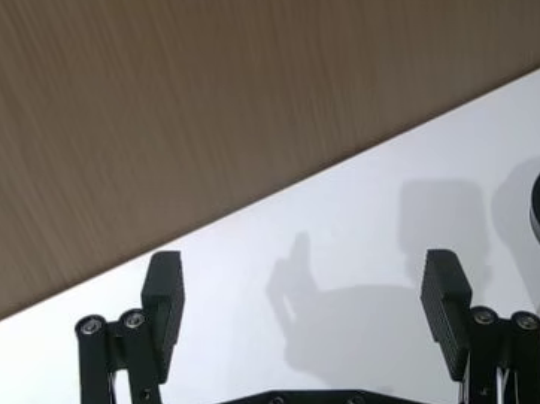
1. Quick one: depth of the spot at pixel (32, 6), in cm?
31
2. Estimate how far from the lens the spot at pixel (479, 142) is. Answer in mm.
424
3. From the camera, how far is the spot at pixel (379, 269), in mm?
346
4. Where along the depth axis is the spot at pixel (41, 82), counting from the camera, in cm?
33
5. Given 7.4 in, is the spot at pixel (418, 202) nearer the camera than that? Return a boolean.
false
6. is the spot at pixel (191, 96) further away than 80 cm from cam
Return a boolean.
false
